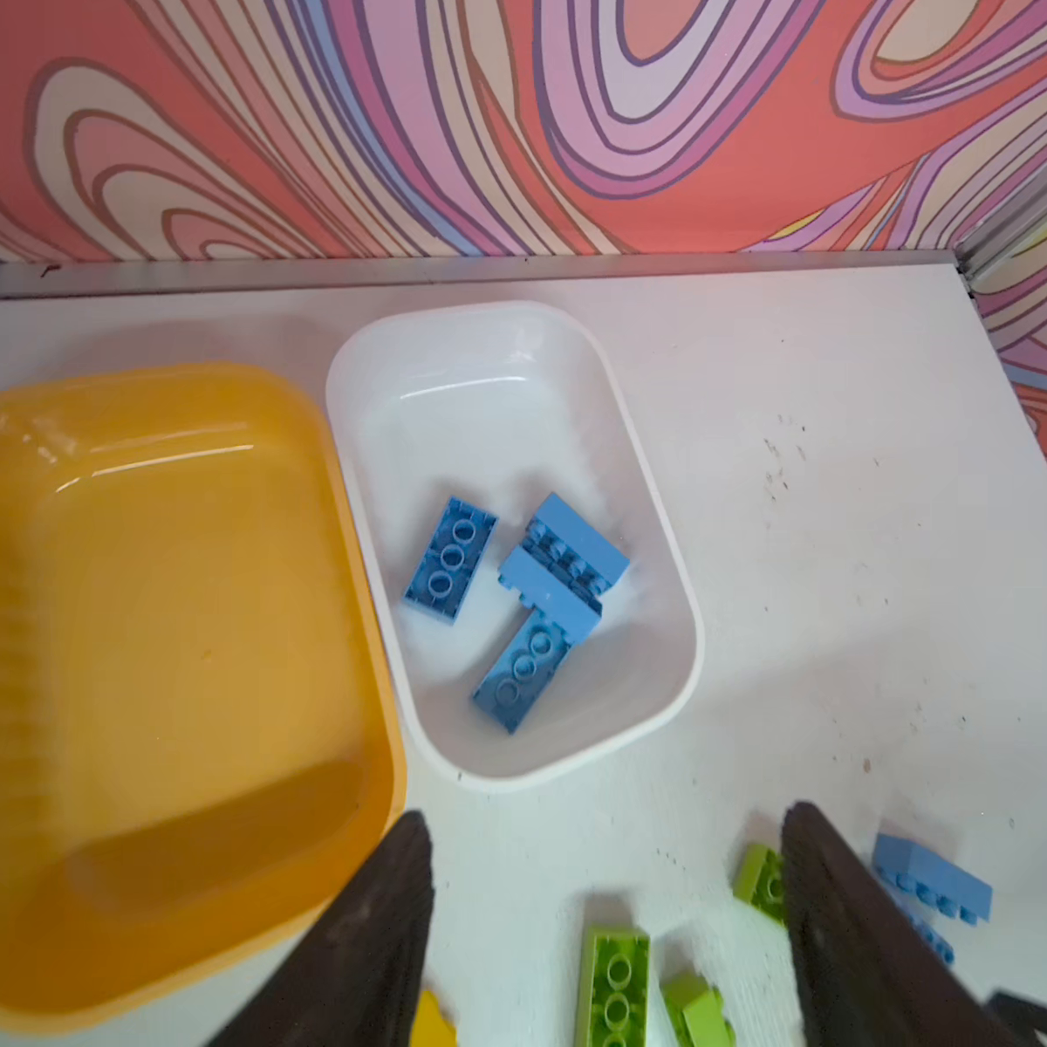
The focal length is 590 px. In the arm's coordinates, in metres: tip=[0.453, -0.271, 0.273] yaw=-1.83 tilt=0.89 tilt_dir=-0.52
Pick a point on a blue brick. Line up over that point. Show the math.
Blue brick: at (458, 543)
Spot straight below the gripper: (448, 793)
Error right in the image ≈ -0.008 m
Error up in the image ≈ 0.126 m
Image right, in the arm's axes = (cos(yaw), sin(yaw)) = (cos(-1.83), sin(-1.83)) = (-0.256, -0.967)
Image up, in the arm's axes = (-sin(yaw), cos(yaw)) = (0.967, -0.256)
Move = error right · image right + error up · image up = -0.008 · (-0.256, -0.967) + 0.126 · (0.967, -0.256) = (0.124, -0.025) m
Target = tip + move = (0.453, -0.271) + (0.124, -0.025) = (0.577, -0.296) m
Distance to move = √(0.124² + (-0.025)²) = 0.126 m
Lined up to begin with (within 0.02 m)? 0.126 ≥ 0.02, so no
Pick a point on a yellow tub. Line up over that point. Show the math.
Yellow tub: at (155, 750)
Spot straight below the gripper: (448, 793)
Error right in the image ≈ -0.143 m
Error up in the image ≈ 0.020 m
Image right, in the arm's axes = (cos(yaw), sin(yaw)) = (cos(-1.83), sin(-1.83)) = (-0.256, -0.967)
Image up, in the arm's axes = (-sin(yaw), cos(yaw)) = (0.967, -0.256)
Move = error right · image right + error up · image up = -0.143 · (-0.256, -0.967) + 0.020 · (0.967, -0.256) = (0.056, 0.133) m
Target = tip + move = (0.453, -0.271) + (0.056, 0.133) = (0.509, -0.138) m
Distance to move = √(0.056² + 0.133²) = 0.144 m
Lined up to begin with (within 0.02 m)? 0.144 ≥ 0.02, so no
